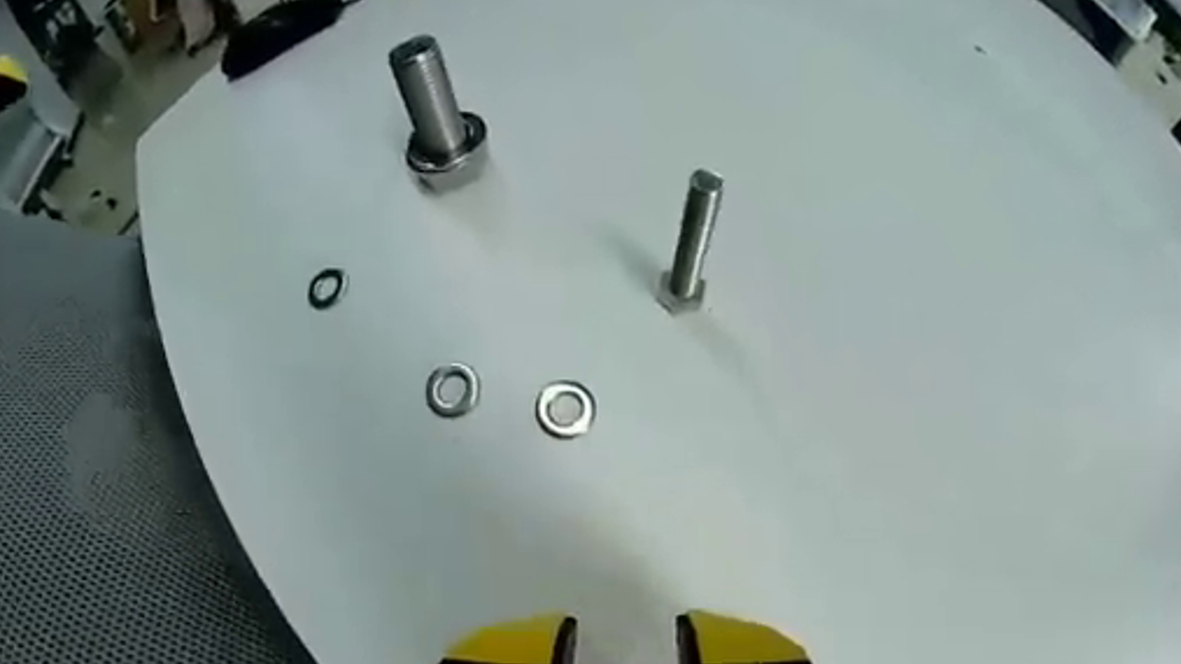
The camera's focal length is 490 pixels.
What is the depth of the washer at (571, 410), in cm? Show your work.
Real span ≈ 1.9 cm
Endpoints: (536, 410), (595, 410)
Apparent span = 595 − 536 = 59 px
Distance = focal length × real span ÷ apparent span = 490 × 1.9 ÷ 59 = 15.8 cm
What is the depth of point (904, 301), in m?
0.172
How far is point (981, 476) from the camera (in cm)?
15.0
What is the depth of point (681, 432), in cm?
15.9
